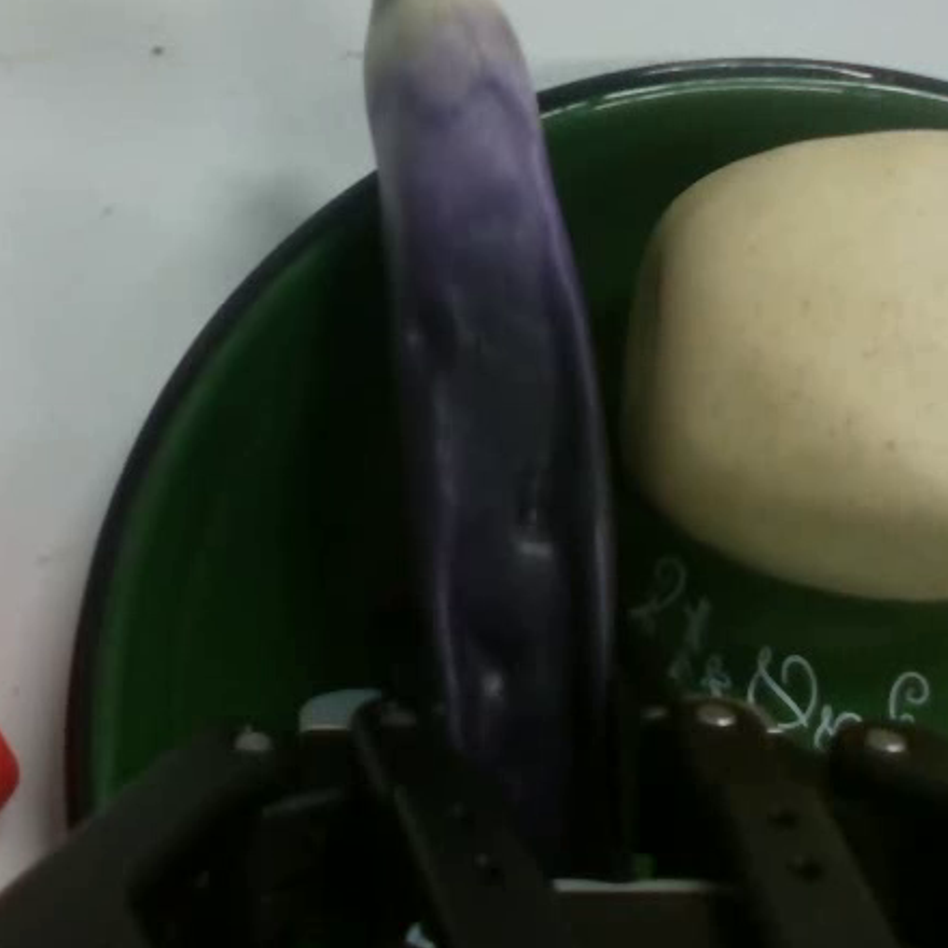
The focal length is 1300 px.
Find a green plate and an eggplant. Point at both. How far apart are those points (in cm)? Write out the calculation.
Green plate: pixel (229, 569), depth ≈ 21.2 cm
Eggplant: pixel (490, 462), depth ≈ 15.8 cm
Difference across the image ≈ 3.9 cm
Depth difference = 21.2 − 15.8 = 5.4 cm
Total distance = √(difference across the image² + depth difference²) = √(3.9² + 5.4²) = 6.7 cm
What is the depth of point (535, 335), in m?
0.16
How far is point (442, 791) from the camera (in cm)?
11.6
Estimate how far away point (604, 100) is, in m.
0.22
